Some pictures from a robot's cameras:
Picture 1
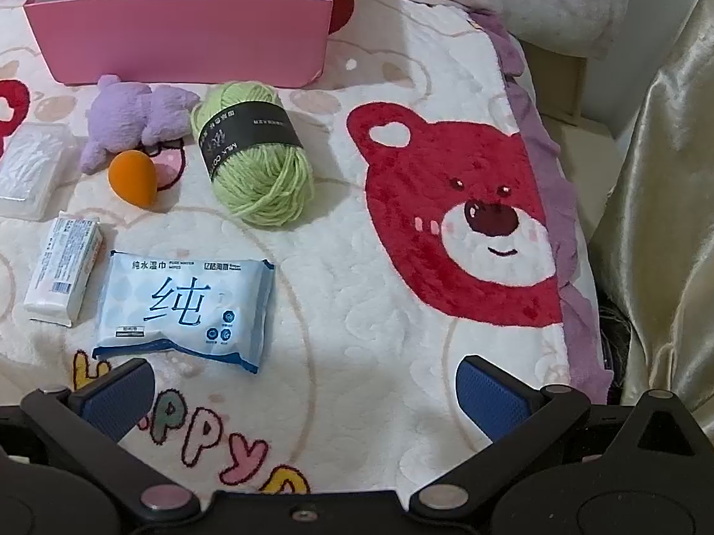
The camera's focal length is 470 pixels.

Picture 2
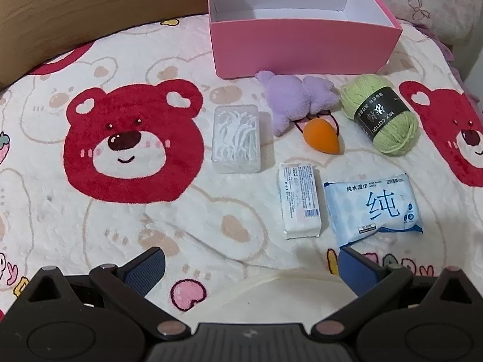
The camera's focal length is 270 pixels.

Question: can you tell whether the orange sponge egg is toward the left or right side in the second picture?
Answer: right

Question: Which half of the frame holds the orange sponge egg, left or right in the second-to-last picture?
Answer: left

